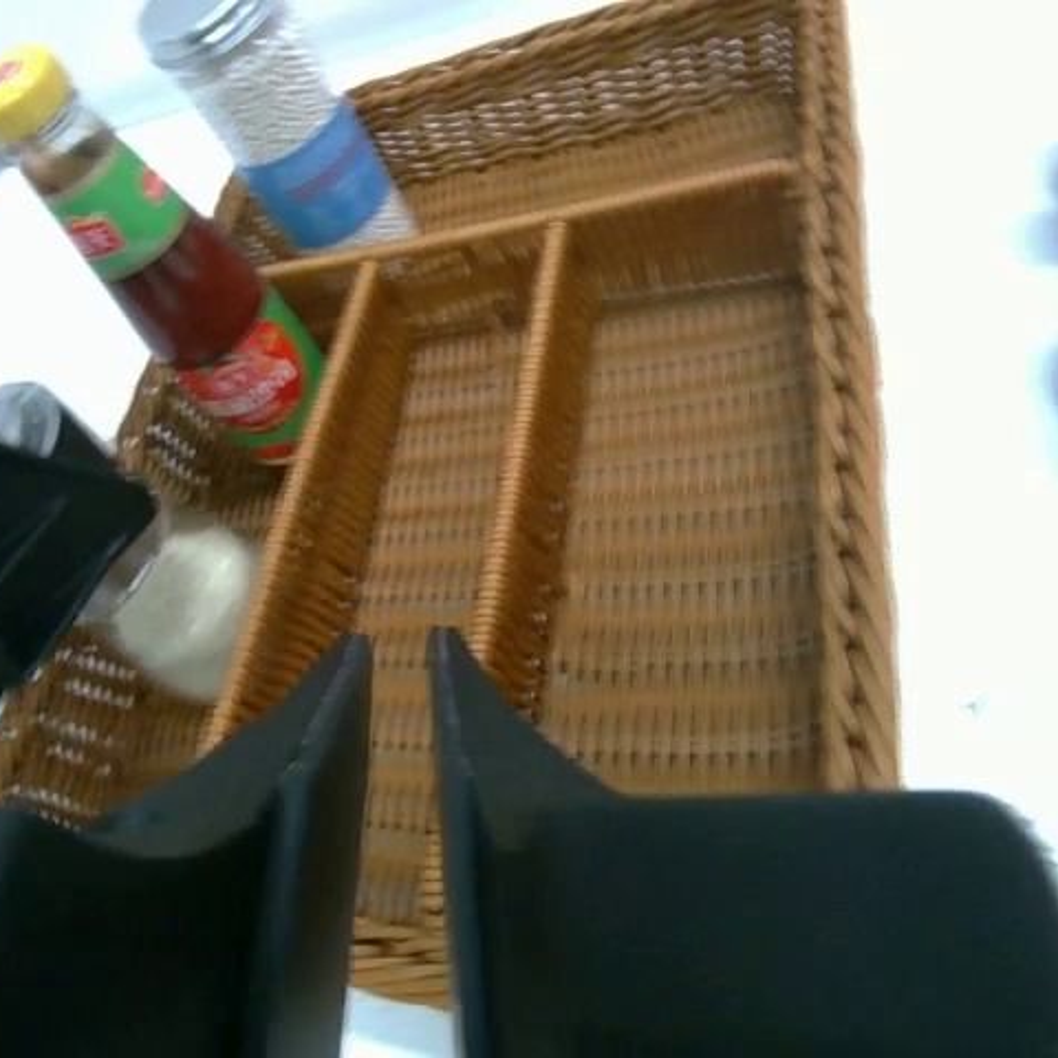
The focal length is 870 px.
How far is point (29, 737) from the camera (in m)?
0.318
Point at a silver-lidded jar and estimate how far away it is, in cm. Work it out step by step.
Location: (241, 56)
Edge pixels: (232, 153), (326, 84)
Size in the image = √((326 - 232)² + (153 - 84)²) = 117 px
Physical size ≈ 4.9 cm
Depth = focal length · physical size / size in the image = 870 · 4.9 / 117 = 36.4 cm
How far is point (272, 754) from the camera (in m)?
0.090
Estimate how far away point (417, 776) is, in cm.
29.7
